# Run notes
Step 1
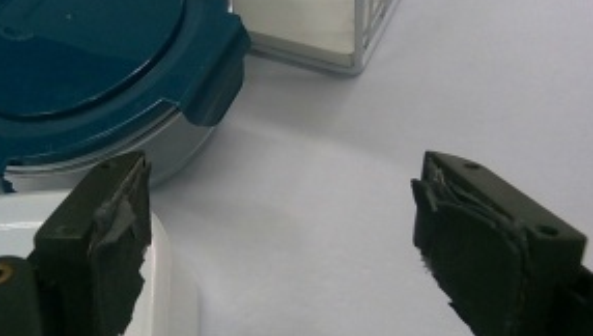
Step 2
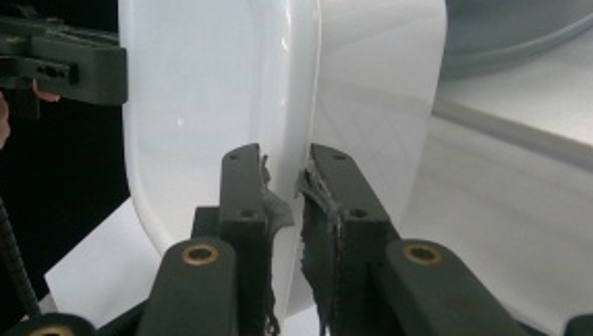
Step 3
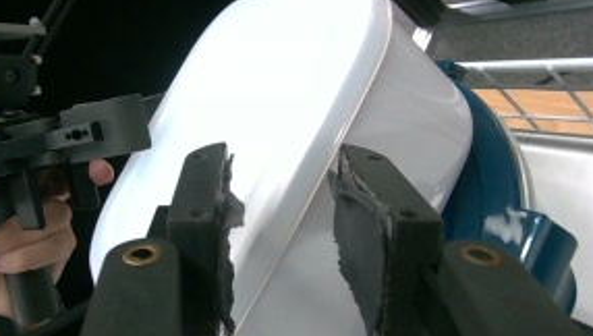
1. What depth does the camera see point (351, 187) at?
97 mm.
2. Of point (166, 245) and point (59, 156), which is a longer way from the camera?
Point (59, 156).
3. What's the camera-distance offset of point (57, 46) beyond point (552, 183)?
550 mm.
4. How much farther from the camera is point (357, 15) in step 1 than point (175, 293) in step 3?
154 mm.
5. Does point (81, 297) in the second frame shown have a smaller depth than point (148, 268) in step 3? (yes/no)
No.
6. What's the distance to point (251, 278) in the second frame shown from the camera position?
75 mm.
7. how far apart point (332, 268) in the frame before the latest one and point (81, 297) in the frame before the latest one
507 mm.
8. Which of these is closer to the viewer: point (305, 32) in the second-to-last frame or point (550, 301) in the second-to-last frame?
Point (305, 32) in the second-to-last frame.
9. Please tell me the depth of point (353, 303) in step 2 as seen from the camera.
80 mm.
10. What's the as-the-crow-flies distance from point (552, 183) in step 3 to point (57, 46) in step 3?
969 mm.
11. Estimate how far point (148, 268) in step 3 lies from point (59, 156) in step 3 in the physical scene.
160 mm.
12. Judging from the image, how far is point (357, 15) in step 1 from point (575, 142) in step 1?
116 mm.
